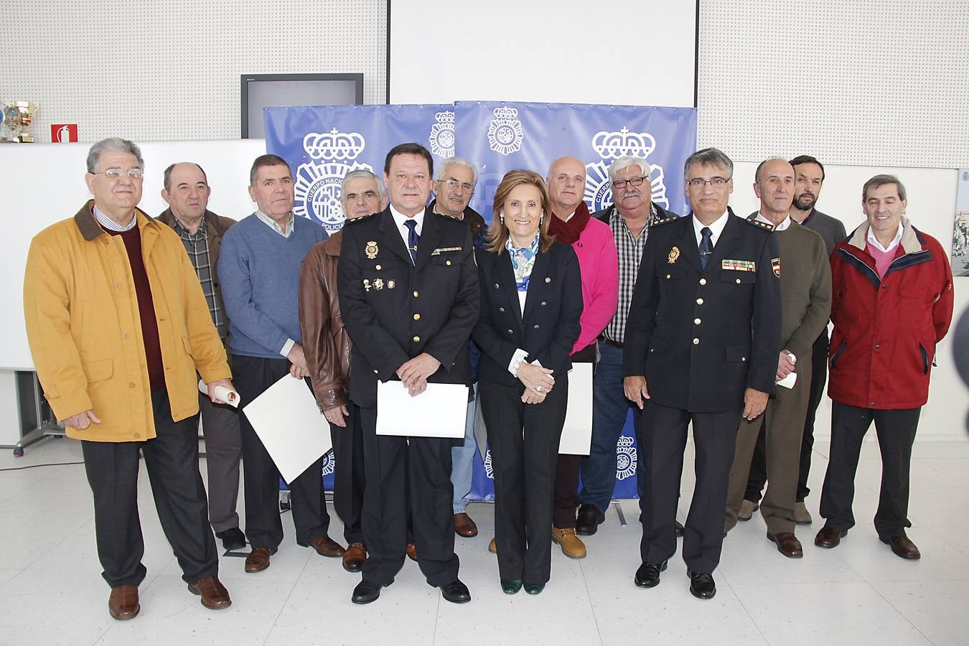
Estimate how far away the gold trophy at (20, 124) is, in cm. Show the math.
Edges: (18, 101), (18, 142)
Actual span: about 30.9 cm
Apparent span = 142 - 101 = 41 px
Focal length: about 710 px
Distance from the camera = focal length * actual span / apparent span = 710 * 30.9 / 41 = 535.1 cm
